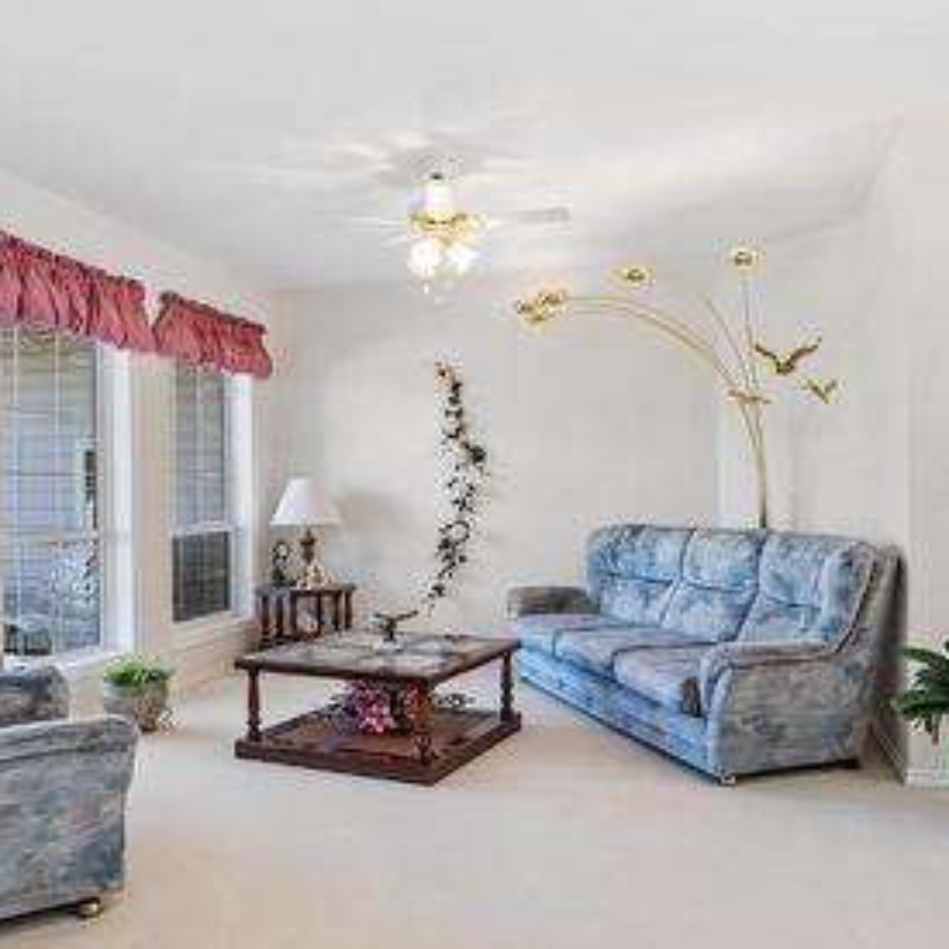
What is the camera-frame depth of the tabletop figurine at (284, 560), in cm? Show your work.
Edge pixels: (284, 539), (284, 587)
True size across the view ≈ 33.5 cm
Size in pixels = 587 - 539 = 48 px
Focal length ≈ 950 px
Distance from the camera = focal length · true size / size in pixels = 950 · 33.5 / 48 = 663.0 cm
